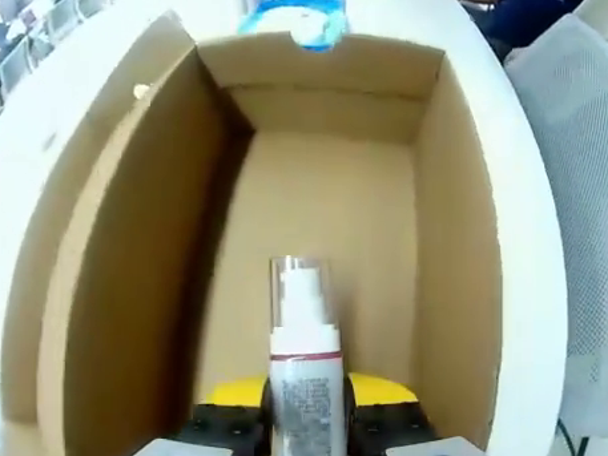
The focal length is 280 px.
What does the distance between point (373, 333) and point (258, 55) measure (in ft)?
0.594

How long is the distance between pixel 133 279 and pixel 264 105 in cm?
14.4

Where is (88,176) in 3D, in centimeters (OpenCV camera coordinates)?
(-20.1, -5.4, 20.3)

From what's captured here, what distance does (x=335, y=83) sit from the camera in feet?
0.534

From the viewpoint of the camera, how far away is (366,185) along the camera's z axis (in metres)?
0.193

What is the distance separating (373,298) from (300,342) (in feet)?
0.255

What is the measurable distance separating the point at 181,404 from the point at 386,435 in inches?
5.40

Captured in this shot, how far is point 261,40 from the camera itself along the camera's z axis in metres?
0.137

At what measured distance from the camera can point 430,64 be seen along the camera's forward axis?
132 millimetres

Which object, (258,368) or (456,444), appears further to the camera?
(258,368)

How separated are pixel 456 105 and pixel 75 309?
7.71 inches

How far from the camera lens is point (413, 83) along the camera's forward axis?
14.9 cm

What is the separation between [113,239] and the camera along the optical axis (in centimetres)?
10.5

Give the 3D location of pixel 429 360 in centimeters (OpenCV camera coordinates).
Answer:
(6.7, 7.0, 12.7)

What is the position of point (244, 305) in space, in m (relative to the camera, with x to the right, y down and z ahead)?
(-0.036, 0.046, 0.163)

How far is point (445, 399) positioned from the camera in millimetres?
97

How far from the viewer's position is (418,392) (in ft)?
0.428

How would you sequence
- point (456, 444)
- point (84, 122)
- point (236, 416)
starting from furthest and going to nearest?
1. point (84, 122)
2. point (236, 416)
3. point (456, 444)

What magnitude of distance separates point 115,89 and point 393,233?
0.251 metres

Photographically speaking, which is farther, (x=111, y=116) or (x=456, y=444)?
(x=111, y=116)

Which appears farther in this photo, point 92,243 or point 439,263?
point 439,263

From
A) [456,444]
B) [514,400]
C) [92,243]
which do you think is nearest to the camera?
[456,444]

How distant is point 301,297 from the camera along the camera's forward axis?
0.104m
